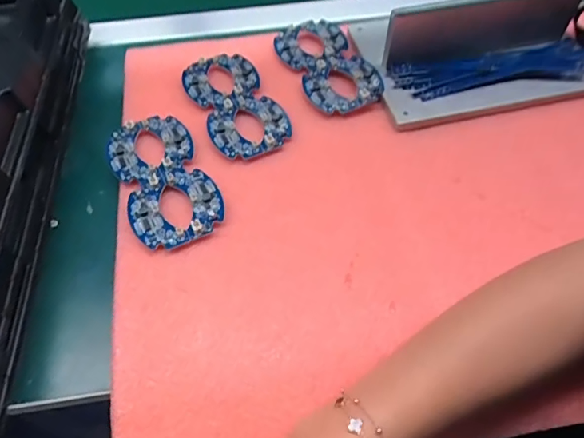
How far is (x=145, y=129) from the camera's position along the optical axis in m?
0.376

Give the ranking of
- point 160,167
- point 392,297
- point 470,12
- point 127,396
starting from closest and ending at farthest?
point 127,396 → point 392,297 → point 160,167 → point 470,12

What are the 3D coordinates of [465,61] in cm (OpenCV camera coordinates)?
(15.0, -13.6, 39.1)

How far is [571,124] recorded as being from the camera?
1.216ft

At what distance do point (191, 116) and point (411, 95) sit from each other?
18.7cm

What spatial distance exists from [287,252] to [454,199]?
13.3cm

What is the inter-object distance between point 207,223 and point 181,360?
0.096 meters

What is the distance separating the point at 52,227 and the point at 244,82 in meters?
0.200

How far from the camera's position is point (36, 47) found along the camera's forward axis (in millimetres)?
367

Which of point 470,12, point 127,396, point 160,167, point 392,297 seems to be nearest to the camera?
point 127,396

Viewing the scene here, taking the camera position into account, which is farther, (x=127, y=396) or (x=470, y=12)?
(x=470, y=12)

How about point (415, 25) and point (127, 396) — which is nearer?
point (127, 396)

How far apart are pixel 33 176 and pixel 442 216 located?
0.998ft

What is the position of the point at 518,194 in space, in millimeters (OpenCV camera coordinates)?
(169, -18, 337)

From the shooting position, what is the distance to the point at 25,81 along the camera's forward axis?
1.118 feet

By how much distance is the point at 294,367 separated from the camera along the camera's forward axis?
27.6cm

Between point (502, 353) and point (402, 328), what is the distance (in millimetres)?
65

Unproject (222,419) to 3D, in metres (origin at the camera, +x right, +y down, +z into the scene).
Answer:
(-0.040, 0.116, 0.263)

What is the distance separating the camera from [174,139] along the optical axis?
14.44 inches

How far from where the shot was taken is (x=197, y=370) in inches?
10.77

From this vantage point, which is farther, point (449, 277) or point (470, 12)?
point (470, 12)

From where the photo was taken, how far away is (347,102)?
15.05 inches

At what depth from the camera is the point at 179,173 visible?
1.138 ft
